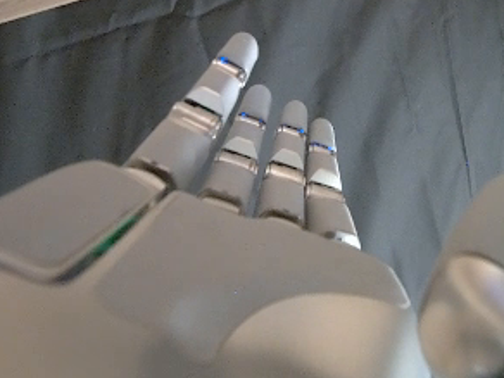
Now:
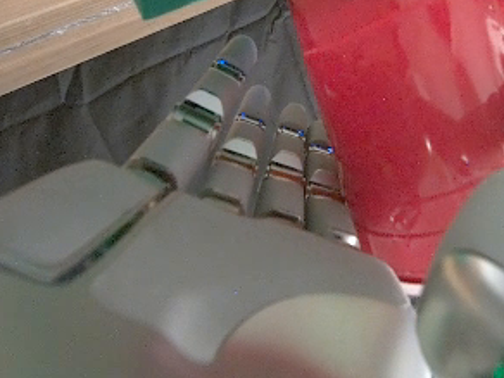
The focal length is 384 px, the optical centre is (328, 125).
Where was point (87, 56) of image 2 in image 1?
out of view
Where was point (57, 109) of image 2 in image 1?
[166, 17]
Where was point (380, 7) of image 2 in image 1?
out of view
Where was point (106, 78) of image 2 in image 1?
out of view
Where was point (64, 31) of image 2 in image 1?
out of view
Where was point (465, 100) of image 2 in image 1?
out of view
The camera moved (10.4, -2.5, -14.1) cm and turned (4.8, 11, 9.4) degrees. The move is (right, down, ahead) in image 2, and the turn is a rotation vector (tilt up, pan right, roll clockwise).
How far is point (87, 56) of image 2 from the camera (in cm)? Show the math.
Same point in image 1: out of view, so can't triangulate
Estimated depth ≈ 62.4 cm
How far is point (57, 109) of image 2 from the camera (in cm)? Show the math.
Same point in image 1: (166, 17)
Lens distortion: small, but non-square pixels can throw off triangulation
Estimated depth ≈ 64.6 cm
